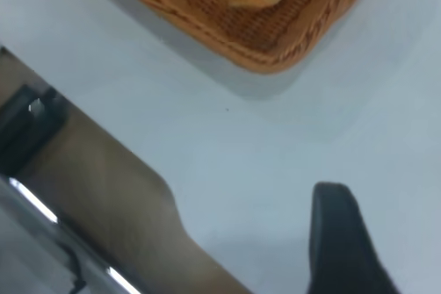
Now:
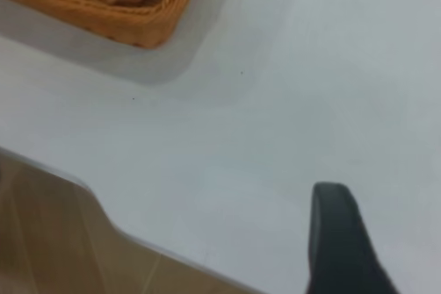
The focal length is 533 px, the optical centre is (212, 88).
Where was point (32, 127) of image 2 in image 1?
[131, 115]
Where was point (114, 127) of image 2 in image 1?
[204, 136]
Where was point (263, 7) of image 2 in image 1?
[385, 39]
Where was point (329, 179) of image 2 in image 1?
[396, 247]
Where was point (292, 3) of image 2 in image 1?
[419, 41]
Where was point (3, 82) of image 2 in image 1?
[112, 61]
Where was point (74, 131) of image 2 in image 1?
[167, 129]
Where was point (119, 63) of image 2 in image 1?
[223, 68]
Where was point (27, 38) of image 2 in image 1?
[142, 17]
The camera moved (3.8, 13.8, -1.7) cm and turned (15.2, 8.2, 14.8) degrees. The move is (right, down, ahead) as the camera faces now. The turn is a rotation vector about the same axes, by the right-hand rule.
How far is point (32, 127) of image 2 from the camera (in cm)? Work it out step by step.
Match in image 1: (131, 115)
Lens distortion: small
With the camera's turn undone = (131, 115) rotated by (-15.2, -8.2, -14.8) degrees = (74, 297)
Parallax in y = 297 - 127 = 170 px
Pixels from centre = 297 - 88 = 209 px
Depth = (focal length · move down - pixels from centre · move ahead) / parallax = (533 · 13.8 - 209 · (-1.7)) / 170 = (7355.4 - (-355.3)) / 170 = 7710.7 / 170 = 45.4 cm
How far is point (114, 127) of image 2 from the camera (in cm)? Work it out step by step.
Match in image 1: (204, 136)
Lens distortion: small
With the camera's turn undone = (204, 136) rotated by (-15.2, -8.2, -14.8) degrees = (157, 296)
Parallax in y = 296 - 127 = 169 px
Pixels from centre = 296 - 88 = 208 px
Depth = (focal length · move down - pixels from centre · move ahead) / parallax = (533 · 13.8 - 208 · (-1.7)) / 169 = (7355.4 - (-353.6)) / 169 = 7709 / 169 = 45.6 cm
